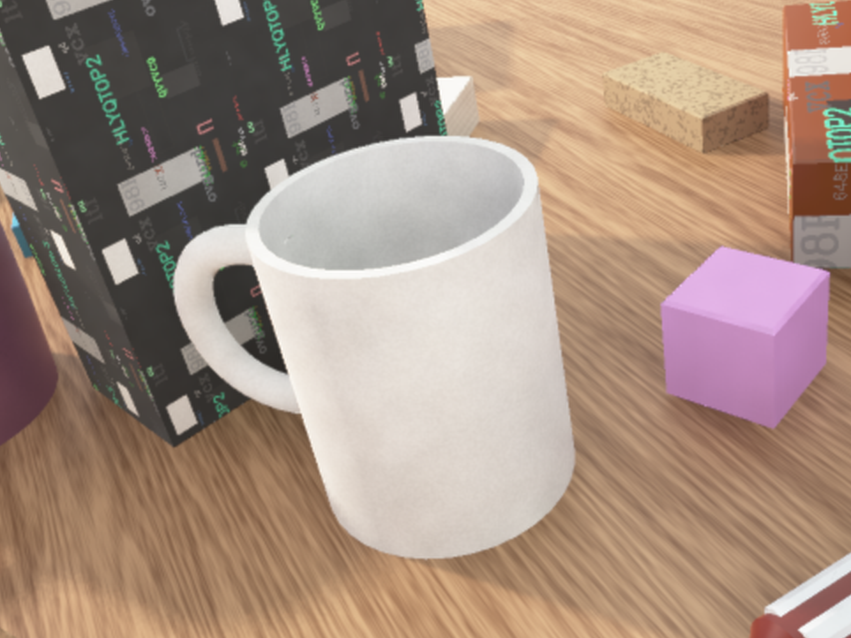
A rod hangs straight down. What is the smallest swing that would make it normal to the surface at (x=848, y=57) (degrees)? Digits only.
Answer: 0
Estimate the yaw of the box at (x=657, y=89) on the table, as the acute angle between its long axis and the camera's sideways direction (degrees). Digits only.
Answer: 65
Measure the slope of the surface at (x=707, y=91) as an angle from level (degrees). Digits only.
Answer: 0
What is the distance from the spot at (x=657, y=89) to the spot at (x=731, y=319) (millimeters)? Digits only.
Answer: 194
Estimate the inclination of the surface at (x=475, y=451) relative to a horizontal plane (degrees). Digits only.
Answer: 90
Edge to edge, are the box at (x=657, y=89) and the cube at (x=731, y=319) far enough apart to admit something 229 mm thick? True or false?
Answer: false
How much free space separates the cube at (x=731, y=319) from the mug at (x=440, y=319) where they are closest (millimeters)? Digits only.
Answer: 30
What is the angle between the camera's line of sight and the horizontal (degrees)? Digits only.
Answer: 33
